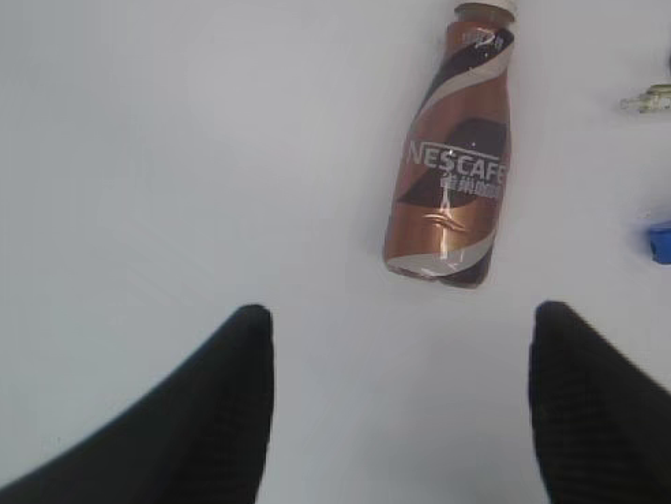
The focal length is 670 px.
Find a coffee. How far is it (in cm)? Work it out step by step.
Position in the image: (456, 156)
Endpoints: (413, 118), (509, 137)
Size in pixels = √((509 - 413)² + (137 - 118)²) = 98 px
True size ≈ 5.1 cm
Depth = focal length · true size / size in pixels = 670 · 5.1 / 98 = 34.9 cm
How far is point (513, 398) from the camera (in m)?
0.391
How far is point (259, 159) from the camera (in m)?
0.390
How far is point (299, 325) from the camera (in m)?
0.389
